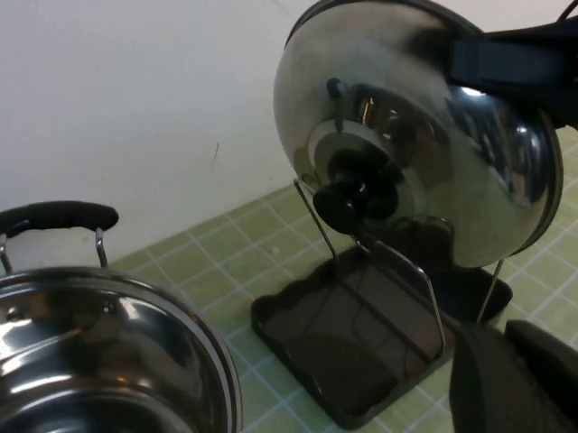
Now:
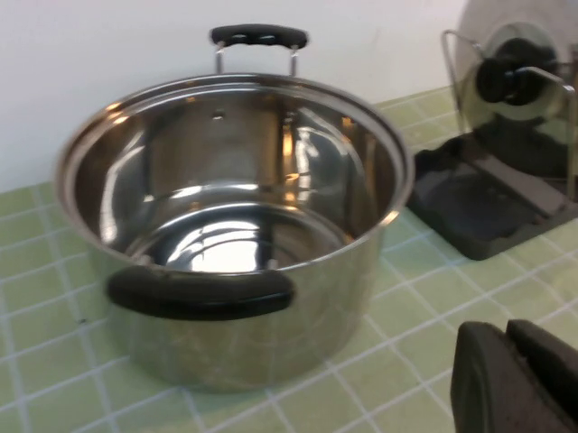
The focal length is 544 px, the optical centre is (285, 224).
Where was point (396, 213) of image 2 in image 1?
out of view
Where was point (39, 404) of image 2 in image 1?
out of view
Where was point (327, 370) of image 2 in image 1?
out of view
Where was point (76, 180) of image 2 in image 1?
out of view
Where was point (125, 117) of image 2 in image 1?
out of view
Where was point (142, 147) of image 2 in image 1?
out of view
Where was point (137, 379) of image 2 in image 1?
out of view
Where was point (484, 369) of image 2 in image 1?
on the gripper
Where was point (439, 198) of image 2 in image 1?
[302, 337]
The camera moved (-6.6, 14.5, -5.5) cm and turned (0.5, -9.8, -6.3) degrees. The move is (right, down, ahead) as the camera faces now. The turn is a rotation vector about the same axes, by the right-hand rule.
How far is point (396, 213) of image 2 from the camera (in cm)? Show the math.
Match in image 1: out of view, so can't triangulate
Depth by eye: about 32.6 cm
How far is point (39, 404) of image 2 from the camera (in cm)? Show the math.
Match in image 1: out of view, so can't triangulate
Depth by eye: about 36.9 cm
